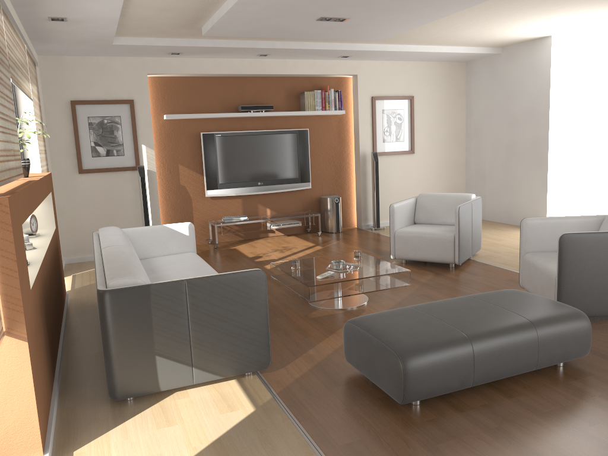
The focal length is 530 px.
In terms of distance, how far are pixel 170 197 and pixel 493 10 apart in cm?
456

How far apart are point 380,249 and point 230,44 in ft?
10.1

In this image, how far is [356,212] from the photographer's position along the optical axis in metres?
8.25

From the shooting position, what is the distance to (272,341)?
368 centimetres

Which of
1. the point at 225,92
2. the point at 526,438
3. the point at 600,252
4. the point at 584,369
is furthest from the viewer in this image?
the point at 225,92

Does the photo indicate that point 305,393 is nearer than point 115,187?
Yes

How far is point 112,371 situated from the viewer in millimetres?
2778

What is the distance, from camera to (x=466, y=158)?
8689 mm

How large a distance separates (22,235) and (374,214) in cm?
603

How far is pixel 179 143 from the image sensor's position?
7.17m

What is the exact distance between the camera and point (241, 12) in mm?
4606

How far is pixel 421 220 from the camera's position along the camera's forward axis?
19.9 ft

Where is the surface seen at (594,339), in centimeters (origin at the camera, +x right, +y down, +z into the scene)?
(190, 73, 345)

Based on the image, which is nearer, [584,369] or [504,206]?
[584,369]

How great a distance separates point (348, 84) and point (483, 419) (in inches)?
247

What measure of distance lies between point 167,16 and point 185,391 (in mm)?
3580

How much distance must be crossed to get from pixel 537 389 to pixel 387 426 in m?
0.90

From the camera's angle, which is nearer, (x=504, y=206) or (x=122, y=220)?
(x=122, y=220)

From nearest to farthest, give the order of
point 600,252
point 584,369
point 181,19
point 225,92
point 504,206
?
point 584,369
point 600,252
point 181,19
point 225,92
point 504,206

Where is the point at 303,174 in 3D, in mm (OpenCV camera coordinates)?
(-4, -798, 7818)

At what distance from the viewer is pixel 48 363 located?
9.45ft

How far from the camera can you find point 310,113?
25.0 feet

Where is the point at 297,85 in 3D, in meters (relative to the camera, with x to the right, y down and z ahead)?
(-0.09, -2.08, 7.70)
